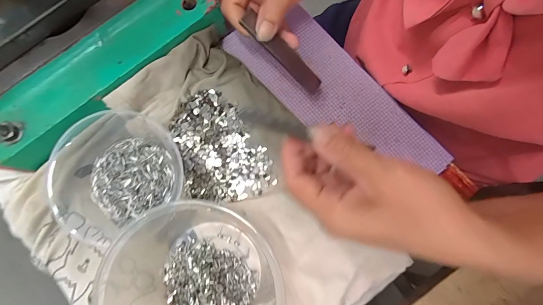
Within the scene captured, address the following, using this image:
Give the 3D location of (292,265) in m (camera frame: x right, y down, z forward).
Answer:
(0.020, 0.113, 0.271)

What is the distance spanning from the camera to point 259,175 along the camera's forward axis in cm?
28.9

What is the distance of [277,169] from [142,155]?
14.1 cm

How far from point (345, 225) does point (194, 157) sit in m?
0.18

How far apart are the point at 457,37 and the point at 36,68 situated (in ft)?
1.20

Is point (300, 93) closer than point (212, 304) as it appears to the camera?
No

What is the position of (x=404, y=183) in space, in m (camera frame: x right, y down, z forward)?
(0.076, 0.018, 0.158)

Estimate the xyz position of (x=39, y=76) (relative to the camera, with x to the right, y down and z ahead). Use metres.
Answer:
(-0.214, -0.070, 0.254)

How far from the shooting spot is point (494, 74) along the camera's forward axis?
0.704 ft

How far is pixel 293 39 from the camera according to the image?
0.876ft

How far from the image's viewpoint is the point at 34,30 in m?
0.24

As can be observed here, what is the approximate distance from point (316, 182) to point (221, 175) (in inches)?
5.24

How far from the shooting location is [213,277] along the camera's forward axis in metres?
0.27

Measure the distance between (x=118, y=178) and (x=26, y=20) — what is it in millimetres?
156

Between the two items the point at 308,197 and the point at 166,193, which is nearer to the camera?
the point at 308,197

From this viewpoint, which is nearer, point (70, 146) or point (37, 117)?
point (37, 117)

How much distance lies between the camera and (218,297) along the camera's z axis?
265 mm

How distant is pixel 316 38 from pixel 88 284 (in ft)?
1.19

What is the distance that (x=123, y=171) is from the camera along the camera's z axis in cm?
28.3

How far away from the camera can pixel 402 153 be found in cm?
30.1

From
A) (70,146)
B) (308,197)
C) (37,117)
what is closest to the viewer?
(308,197)

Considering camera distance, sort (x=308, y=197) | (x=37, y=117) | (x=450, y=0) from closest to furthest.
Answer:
(x=308, y=197) < (x=450, y=0) < (x=37, y=117)

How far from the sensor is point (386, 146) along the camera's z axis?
0.30 meters
